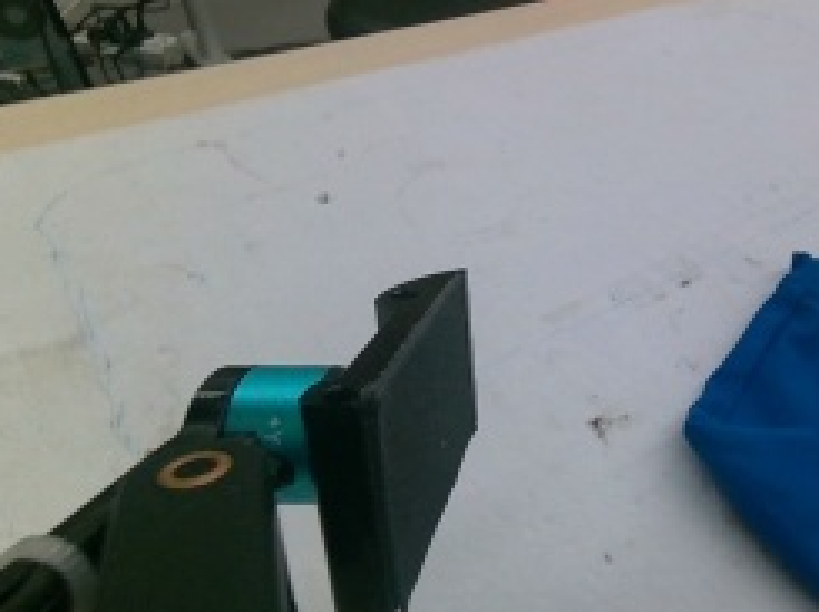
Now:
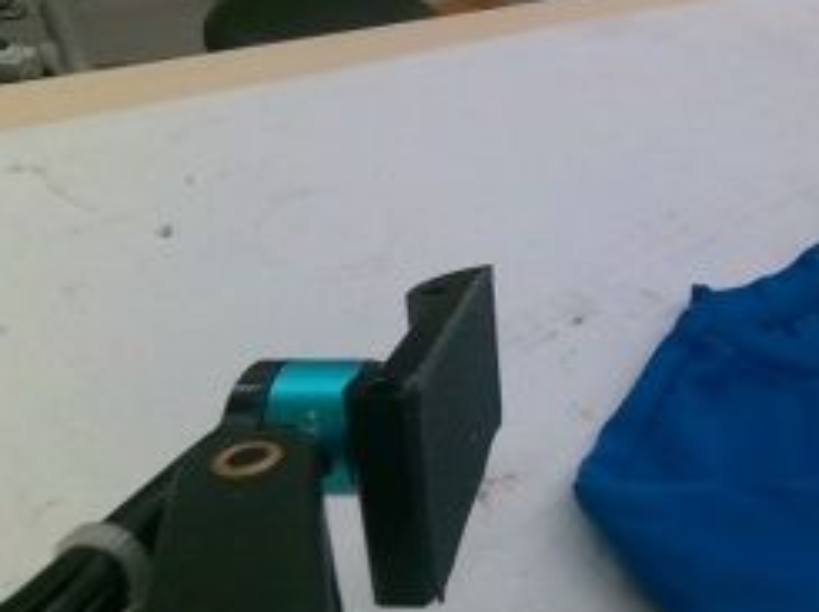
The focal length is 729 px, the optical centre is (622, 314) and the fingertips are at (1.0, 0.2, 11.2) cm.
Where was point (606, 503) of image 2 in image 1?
[713, 443]
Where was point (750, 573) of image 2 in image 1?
out of view
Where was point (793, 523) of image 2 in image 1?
out of view
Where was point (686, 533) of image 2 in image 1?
[786, 472]
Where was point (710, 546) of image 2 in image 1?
[807, 485]
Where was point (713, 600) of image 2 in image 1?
[808, 532]
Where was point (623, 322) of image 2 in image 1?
[727, 285]
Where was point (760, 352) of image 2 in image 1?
out of view
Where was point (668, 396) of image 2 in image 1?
[769, 352]
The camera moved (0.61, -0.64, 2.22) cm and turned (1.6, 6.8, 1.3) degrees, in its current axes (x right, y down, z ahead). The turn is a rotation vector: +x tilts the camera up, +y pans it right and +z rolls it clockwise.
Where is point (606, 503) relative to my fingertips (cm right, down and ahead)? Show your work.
Match in image 1: (713, 443)
Lens distortion: small
Without the rotation = (713, 443) rotated by (-1.6, -6.8, -1.3) degrees = (629, 462)
Parallax in y = 462 − 503 = -41 px
Pixels from centre = 462 − 314 = 148 px
Depth = (focal length × move down − pixels from centre × move ahead) / parallax = (729 × (-0.64) − 148 × 2.22) / (-41) = (-466.56 − 328.56) / (-41) = -795.12 / (-41) = 19.4 cm
Right of the camera = (x − centre x) × depth / focal length = (606 − 622) × 19.4 / 729 = -0.4 cm
Down from the camera = (y − centre y) × depth / focal length = (503 − 314) × 19.4 / 729 = 5.0 cm
Offset = (right, down, depth) − fingertips = (-0.4, 5.0, 19.4) − (1.0, 0.2, 11.2) = (-1.4, 4.8, 8.2) cm
If I closed now, would that point be between the fingertips? no
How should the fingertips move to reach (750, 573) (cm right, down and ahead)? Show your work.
Match in image 1: out of view, so can't triangulate
Depth ≈ 18.3 cm
Right of the camera = (x − centre x) × depth / focal length = (750 − 622) × 18.3 / 729 = 3.2 cm
Down from the camera = (y − centre y) × depth / focal length = (573 − 314) × 18.3 / 729 = 6.5 cm
Offset = (right, down, depth) − fingertips = (3.2, 6.5, 18.3) − (1.0, 0.2, 11.2) = (2.2, 6.3, 7.1) cm
If I closed now, would that point be between the fingertips? no
